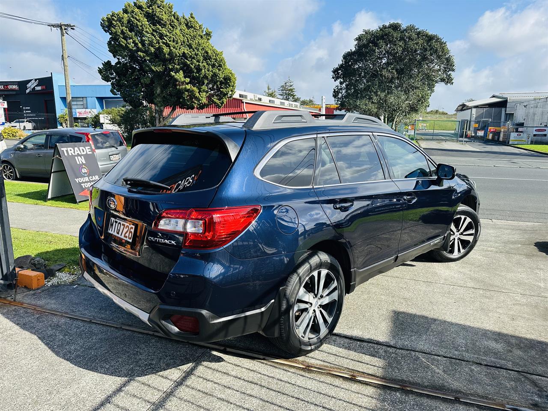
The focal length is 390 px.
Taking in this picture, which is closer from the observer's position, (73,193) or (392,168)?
(392,168)

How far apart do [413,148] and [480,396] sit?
2.74m

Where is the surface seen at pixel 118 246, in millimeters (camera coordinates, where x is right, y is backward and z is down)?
(-1149, -2893, 303)

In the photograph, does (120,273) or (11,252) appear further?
(11,252)

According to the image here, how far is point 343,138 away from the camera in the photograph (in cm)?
352

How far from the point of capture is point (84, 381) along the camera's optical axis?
2711 mm

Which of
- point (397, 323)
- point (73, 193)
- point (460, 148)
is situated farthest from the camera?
point (460, 148)

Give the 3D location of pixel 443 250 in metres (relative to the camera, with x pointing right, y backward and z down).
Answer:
(2.21, -5.08, 0.59)

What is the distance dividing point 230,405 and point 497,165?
2016 centimetres

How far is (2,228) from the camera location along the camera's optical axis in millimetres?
3924

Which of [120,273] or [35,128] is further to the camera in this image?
[35,128]

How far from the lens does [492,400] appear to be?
101 inches

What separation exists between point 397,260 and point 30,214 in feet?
22.7

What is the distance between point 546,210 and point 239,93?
34030 mm

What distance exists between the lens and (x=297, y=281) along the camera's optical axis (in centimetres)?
279

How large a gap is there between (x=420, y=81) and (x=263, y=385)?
124 feet

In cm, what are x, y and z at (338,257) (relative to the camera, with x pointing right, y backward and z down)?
(54, -332, 44)

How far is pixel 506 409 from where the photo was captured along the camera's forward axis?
248 centimetres

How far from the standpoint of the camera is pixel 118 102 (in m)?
54.7

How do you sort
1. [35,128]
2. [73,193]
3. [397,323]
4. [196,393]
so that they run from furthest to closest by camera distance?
[35,128]
[73,193]
[397,323]
[196,393]

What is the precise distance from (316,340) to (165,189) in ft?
5.36

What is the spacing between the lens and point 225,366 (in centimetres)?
293

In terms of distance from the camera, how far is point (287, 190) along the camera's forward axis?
2.84 metres
